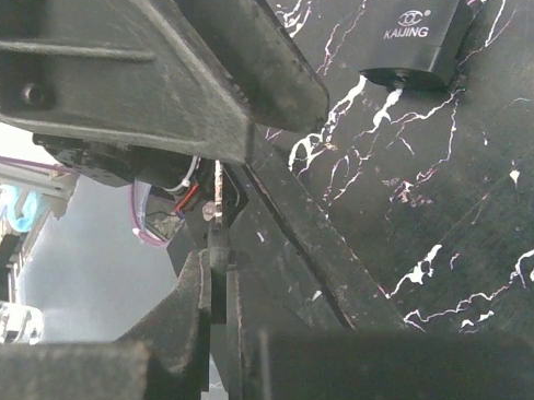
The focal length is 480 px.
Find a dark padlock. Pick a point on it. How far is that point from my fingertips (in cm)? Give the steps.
Where the fingertips would meet: at (204, 255), depth ≈ 14.9 cm
Dark padlock: at (414, 55), depth ≈ 27.2 cm
Ahead = object depth - fingertip depth = 27.2 - 14.9 = 12.3 cm
Right of the fingertips ≈ 11.4 cm
Down from the fingertips ≈ -10.1 cm
Total distance = sqrt(ahead^2 + right^2 + down^2) = sqrt(12.3^2 + 11.4^2 + (-10.1)^2) = 19.6 cm
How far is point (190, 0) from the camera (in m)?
0.153
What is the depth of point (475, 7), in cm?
27.8
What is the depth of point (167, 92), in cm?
12.1
